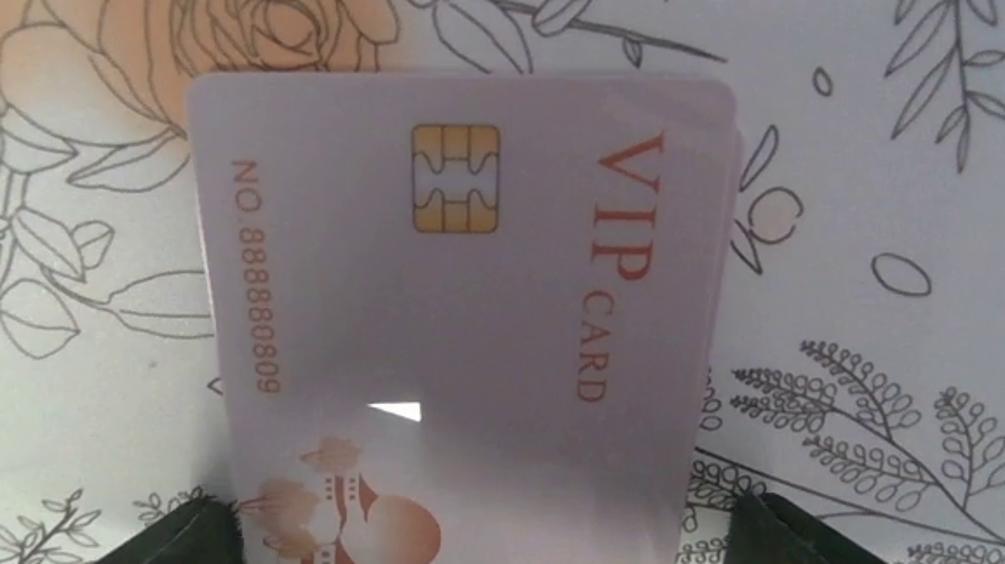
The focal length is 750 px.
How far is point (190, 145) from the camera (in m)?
0.076
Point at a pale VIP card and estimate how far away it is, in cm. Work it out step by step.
Position in the image: (465, 302)
Edge pixels: (222, 378), (704, 378)
Size in the image = 704 - 222 = 482 px
True size ~ 5.6 cm
Distance from the camera = focal length * true size / size in the image = 750 * 5.6 / 482 = 8.7 cm
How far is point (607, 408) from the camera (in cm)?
8.7
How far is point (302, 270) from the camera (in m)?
0.081
